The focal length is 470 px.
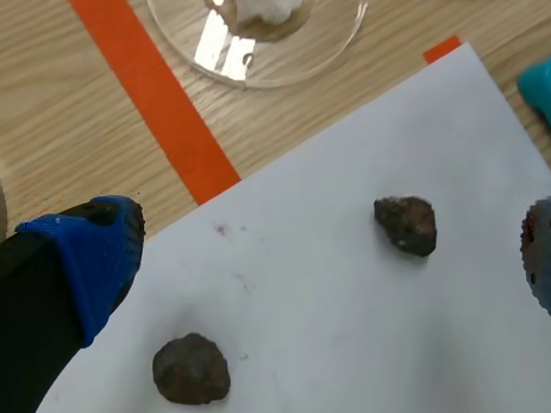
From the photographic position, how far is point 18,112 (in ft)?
0.61

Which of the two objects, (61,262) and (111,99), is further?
(111,99)

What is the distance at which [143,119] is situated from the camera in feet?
0.62

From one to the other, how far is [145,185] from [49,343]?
10.9 cm

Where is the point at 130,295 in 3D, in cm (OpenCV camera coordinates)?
(-5.5, 3.4, 17.8)

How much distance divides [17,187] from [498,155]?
0.644 feet

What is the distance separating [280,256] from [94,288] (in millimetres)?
100

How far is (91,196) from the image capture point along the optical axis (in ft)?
0.60

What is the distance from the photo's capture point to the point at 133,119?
0.19 metres

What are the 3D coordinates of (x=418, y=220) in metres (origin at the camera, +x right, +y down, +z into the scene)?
(0.053, 0.005, 0.172)

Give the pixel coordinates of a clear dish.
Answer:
(325, 52)

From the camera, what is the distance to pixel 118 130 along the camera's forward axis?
0.19 meters

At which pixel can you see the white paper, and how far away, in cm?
(387, 405), 18.1 cm

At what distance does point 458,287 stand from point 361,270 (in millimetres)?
42

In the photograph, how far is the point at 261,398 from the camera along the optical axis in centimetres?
17.7

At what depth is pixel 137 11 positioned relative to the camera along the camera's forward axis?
0.20 m

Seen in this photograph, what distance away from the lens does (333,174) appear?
19.2 centimetres

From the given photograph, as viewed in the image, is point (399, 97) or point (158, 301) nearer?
point (158, 301)

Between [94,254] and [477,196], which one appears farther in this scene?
[477,196]
